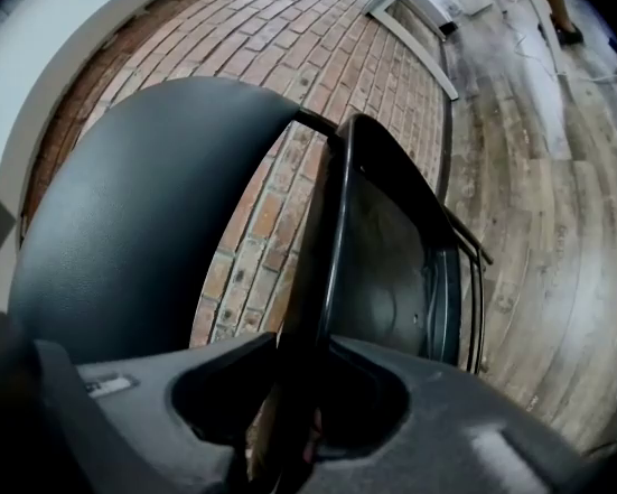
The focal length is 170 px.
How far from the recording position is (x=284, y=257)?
42.4 centimetres

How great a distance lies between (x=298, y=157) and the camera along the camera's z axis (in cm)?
40.2

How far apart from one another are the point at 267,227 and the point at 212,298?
21.6 cm

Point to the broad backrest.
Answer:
(142, 230)

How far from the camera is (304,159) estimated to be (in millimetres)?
409

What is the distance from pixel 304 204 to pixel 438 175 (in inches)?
28.00

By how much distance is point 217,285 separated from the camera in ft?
1.195

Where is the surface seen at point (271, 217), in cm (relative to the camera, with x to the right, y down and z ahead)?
(-8.7, -6.9, 39.7)

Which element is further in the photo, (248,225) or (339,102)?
(339,102)

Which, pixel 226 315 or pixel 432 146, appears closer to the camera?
pixel 226 315

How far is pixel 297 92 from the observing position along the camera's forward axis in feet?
1.228

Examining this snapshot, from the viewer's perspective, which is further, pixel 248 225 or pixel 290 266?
pixel 290 266

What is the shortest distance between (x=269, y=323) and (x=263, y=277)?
13.3cm

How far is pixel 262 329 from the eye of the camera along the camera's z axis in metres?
0.423

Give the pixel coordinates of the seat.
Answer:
[400, 269]

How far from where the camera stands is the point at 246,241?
380mm

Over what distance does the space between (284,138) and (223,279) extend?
0.375 meters

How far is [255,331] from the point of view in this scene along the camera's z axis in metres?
0.416

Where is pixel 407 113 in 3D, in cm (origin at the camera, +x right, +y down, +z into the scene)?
(41.0, -54.3, 55.2)
